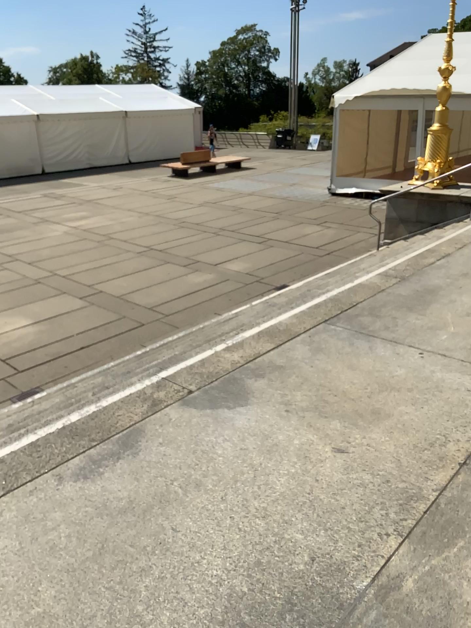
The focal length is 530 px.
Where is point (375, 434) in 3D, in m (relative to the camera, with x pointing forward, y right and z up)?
(2.55, 0.68, -0.62)

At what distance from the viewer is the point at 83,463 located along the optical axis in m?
2.41

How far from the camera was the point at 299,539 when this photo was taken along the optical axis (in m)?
1.95

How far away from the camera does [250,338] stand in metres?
3.60

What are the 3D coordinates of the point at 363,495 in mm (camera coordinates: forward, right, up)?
(2158, 527, -772)

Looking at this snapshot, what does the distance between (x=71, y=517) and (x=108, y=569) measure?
33 centimetres

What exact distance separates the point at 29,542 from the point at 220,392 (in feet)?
4.22

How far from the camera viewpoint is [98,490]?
2234 mm

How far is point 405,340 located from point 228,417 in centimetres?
149

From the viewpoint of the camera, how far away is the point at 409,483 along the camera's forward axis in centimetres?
222

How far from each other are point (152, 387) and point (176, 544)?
1207 millimetres

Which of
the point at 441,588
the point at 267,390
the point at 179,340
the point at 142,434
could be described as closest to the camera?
the point at 441,588

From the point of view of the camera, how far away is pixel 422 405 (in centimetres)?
279

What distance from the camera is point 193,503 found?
2143 mm

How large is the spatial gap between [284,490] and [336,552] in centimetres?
36

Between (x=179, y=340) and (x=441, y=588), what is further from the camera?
(x=179, y=340)

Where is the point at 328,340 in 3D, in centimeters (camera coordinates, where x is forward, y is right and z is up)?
(357, 64, -23)

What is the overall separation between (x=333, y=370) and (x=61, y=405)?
1578 mm

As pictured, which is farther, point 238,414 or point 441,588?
point 238,414

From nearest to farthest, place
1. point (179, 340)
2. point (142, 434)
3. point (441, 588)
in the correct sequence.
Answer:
point (441, 588) < point (142, 434) < point (179, 340)

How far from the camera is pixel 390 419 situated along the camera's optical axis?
2.67 metres

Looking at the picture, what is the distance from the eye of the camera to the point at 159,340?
143 inches
